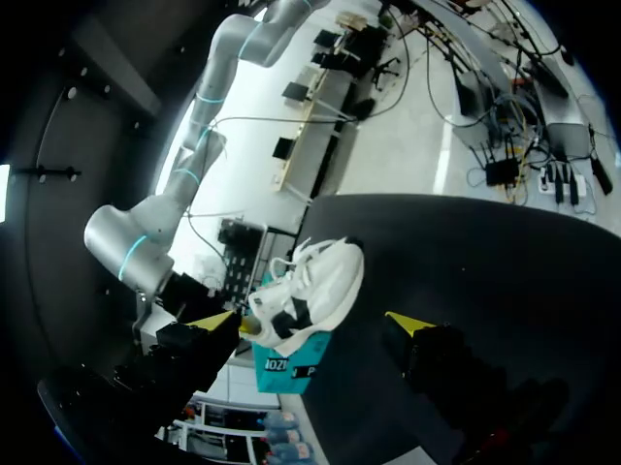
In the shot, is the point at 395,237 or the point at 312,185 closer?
the point at 395,237

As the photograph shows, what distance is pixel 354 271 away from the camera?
30.4 centimetres

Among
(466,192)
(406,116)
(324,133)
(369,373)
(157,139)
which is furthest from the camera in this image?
(324,133)

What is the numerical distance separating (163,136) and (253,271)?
2.553 m

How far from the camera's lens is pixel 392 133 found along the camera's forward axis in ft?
5.961

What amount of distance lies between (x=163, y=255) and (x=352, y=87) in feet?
14.154

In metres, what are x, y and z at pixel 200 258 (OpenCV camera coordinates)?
(-1.778, 0.328, 2.943)

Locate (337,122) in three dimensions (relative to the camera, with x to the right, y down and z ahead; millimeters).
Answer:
(467, -2067, 3240)

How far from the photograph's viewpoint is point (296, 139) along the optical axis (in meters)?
2.645

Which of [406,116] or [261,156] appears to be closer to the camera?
[406,116]

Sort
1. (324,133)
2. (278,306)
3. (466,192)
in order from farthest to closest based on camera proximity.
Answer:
1. (324,133)
2. (466,192)
3. (278,306)

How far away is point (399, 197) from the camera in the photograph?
1.442ft

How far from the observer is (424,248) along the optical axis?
1.100 ft

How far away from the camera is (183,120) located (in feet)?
7.183

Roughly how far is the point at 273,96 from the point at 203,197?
203.2 centimetres

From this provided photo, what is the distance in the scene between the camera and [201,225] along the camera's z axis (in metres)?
2.919

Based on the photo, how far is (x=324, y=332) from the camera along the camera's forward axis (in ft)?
1.681

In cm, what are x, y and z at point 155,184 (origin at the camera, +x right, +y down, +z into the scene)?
(-218.8, -75.1, 220.6)

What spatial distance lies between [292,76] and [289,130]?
3.764 ft

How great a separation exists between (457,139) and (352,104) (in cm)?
269.9

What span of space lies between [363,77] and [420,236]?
4.075 metres

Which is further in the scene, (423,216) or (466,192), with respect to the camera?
(466,192)

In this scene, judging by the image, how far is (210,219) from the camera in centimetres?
294.3
